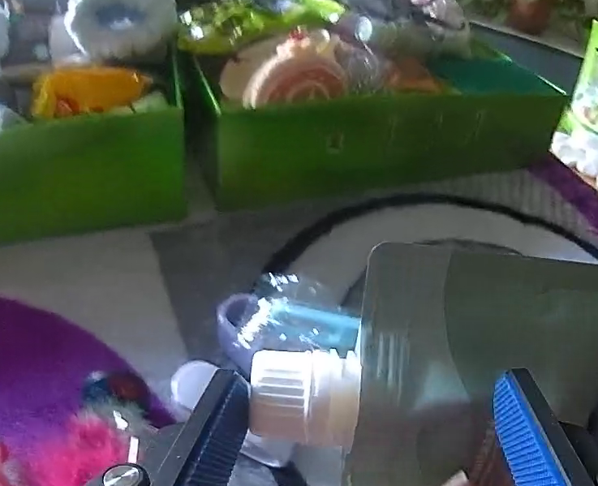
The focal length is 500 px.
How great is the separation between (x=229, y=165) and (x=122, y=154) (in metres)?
0.061

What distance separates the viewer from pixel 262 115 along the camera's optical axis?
0.266m

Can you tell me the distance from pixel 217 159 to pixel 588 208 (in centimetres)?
27.2

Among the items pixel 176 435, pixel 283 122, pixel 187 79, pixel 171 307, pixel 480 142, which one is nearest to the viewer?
pixel 176 435

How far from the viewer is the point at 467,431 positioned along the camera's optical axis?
4.82 inches

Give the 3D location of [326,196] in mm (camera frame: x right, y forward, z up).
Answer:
(17, 320, 29)

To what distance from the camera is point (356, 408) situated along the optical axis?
0.120 metres

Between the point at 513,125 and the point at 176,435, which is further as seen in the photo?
the point at 513,125

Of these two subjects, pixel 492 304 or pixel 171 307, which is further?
pixel 171 307

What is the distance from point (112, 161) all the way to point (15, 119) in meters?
0.080

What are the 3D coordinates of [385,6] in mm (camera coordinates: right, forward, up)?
(58, 327, 170)

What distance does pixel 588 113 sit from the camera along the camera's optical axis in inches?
27.15

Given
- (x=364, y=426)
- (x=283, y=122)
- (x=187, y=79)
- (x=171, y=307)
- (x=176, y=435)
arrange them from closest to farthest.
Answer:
(x=176, y=435), (x=364, y=426), (x=171, y=307), (x=283, y=122), (x=187, y=79)

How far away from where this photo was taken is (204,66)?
32.3 centimetres

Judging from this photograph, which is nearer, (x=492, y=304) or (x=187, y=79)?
(x=492, y=304)

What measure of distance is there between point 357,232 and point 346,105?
0.075 m

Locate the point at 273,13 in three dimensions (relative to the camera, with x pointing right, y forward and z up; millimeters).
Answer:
(-23, 340, 167)

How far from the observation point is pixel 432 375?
12.3cm

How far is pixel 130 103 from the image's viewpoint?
0.286 meters

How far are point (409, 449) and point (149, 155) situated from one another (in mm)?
199

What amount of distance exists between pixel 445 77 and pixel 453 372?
0.910ft

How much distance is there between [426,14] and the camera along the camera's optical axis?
0.342 m

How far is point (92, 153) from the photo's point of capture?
0.245 metres
